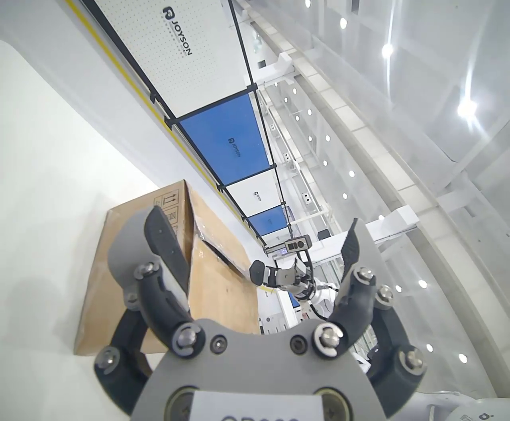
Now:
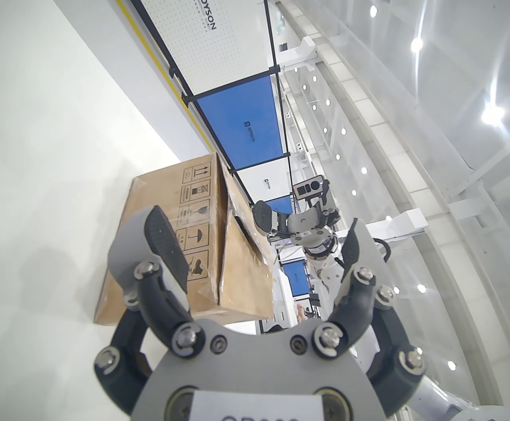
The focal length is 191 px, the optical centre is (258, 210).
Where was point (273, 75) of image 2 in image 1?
[251, 93]
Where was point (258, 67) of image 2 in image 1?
[236, 87]
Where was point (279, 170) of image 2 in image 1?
[267, 182]
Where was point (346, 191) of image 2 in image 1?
[337, 195]
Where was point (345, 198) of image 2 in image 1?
[337, 202]
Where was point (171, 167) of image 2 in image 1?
[143, 197]
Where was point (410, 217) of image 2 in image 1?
[402, 214]
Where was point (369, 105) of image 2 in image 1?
[349, 111]
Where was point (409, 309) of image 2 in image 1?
[413, 306]
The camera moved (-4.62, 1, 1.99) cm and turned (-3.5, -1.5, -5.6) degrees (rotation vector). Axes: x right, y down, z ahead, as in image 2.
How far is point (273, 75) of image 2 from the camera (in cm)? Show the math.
Same point in image 1: (251, 93)
Lens distortion: small
With the camera's turn undone = (251, 93) rotated by (3.5, 1.5, 5.6) degrees = (268, 76)
Shift in x = 268 − 273 = -5 px, too small to triangulate
Depth ≈ 214.8 cm
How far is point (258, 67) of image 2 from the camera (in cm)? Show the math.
Same point in image 1: (236, 87)
Lens distortion: small
With the camera's turn undone = (236, 87) rotated by (3.5, 1.5, 5.6) degrees = (253, 69)
Shift in x = 253 − 258 = -5 px, too small to triangulate
Depth ≈ 204.3 cm
